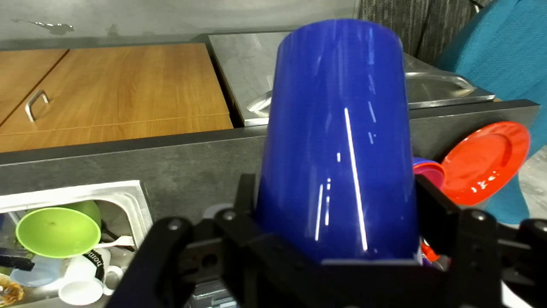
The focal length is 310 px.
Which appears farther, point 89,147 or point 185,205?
point 185,205

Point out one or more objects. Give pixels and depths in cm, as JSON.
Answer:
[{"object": "glossy blue cup", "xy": [337, 107], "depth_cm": 13.1}]

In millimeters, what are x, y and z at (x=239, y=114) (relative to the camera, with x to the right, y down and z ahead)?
(-67, -77, 620)

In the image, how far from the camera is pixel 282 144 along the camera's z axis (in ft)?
0.454

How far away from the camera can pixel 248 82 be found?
29.10 inches

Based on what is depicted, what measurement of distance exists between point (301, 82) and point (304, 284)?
0.090 meters

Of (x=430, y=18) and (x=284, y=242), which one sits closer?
(x=284, y=242)

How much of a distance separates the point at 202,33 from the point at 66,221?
2.765 ft

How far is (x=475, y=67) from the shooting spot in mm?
1047

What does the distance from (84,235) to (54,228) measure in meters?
0.058

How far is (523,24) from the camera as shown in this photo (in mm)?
1010

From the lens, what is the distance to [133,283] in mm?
84

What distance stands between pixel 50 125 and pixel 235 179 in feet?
1.233

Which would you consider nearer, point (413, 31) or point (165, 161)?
point (165, 161)

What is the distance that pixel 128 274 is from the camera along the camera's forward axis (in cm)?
8.7

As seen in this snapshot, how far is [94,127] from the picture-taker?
609 millimetres

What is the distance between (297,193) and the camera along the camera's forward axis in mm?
126

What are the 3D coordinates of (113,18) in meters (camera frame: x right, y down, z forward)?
(-0.568, -0.480, 1.108)
